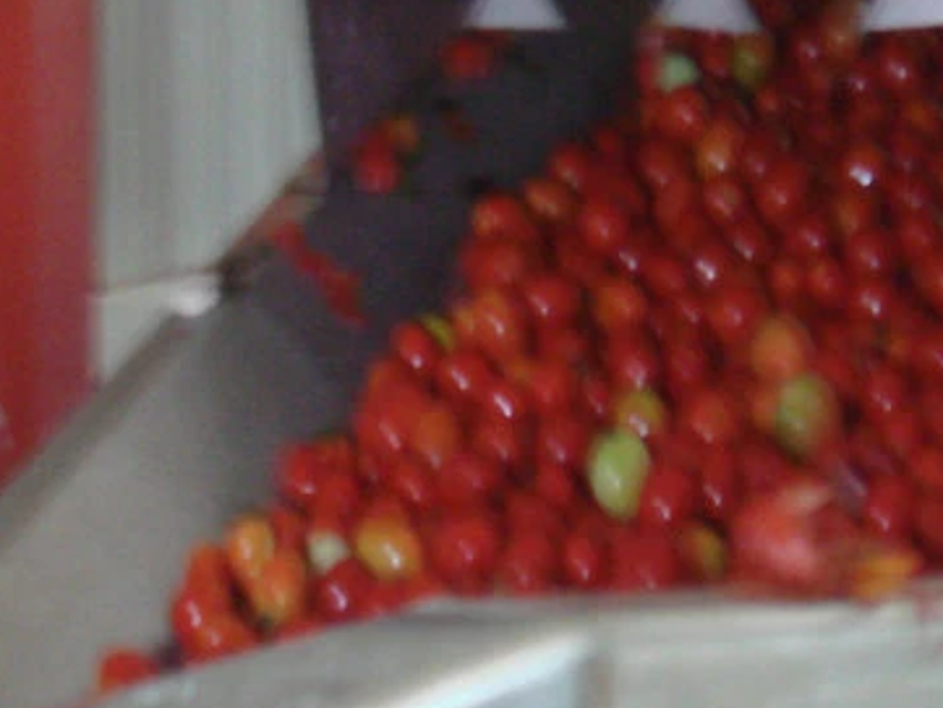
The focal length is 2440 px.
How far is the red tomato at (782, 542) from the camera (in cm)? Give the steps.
Edge pixels: (799, 477), (799, 593)
Physical span ≈ 7.7 cm
Apparent span = 593 − 477 = 116 px
Depth = focal length × physical span ÷ apparent span = 2440 × 7.7 ÷ 116 = 162.0 cm
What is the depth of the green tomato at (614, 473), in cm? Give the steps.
Edge pixels: (618, 426), (618, 520)
Physical span ≈ 9.5 cm
Apparent span = 520 − 426 = 94 px
Depth = focal length × physical span ÷ apparent span = 2440 × 9.5 ÷ 94 = 246.6 cm
